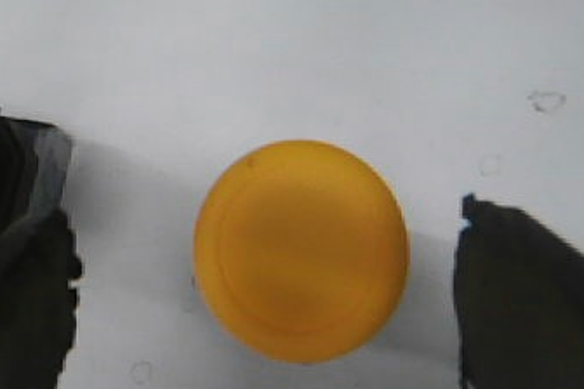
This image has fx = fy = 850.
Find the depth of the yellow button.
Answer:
Roughly 5.9 in from the viewpoint.
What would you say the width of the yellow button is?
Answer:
I'd say 1.5 in.
